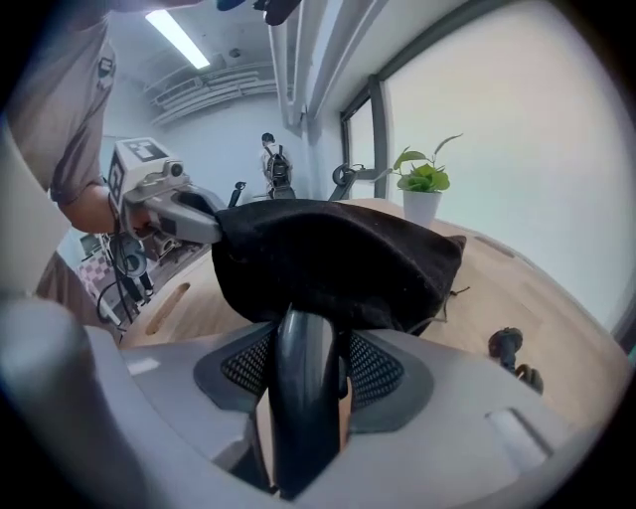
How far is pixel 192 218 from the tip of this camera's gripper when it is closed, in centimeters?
14.8

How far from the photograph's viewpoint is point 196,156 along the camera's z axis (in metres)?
2.305

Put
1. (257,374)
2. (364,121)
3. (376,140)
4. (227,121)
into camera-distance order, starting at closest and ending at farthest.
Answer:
(257,374), (376,140), (364,121), (227,121)

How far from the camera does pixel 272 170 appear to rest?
1782mm

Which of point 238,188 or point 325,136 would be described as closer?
point 325,136

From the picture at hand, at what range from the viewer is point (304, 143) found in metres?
2.356

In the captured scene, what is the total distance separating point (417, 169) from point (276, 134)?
3087 millimetres

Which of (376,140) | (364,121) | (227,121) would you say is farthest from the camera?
(227,121)

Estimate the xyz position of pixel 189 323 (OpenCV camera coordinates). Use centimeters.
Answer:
(-16.9, 9.8, 15.1)

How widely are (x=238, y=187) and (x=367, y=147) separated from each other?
234.8 cm

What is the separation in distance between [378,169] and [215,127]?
3253 mm

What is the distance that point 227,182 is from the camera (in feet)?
8.662

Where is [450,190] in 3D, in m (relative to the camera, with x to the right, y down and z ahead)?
(0.740, -0.330, 0.633)

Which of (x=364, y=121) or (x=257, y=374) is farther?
(x=364, y=121)

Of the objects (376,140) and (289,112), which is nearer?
(376,140)

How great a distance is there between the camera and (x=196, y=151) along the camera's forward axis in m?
2.262

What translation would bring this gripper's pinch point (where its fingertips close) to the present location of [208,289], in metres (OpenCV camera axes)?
(-0.174, 0.013, 0.107)

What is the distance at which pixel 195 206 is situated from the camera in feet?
0.587

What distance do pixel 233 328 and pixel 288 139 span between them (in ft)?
10.624

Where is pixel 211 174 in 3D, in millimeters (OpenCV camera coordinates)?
(-2175, -1553, 2515)

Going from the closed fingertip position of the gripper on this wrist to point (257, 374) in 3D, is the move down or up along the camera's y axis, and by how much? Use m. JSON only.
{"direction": "down", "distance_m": 0.030}

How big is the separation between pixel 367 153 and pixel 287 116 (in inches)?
67.03

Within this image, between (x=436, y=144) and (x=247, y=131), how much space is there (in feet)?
10.248

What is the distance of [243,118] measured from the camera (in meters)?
2.178

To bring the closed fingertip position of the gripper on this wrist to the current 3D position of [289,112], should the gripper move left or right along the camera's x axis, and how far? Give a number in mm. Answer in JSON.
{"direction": "left", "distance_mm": 427}

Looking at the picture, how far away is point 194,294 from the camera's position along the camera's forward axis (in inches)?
8.00

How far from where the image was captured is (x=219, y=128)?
2168mm
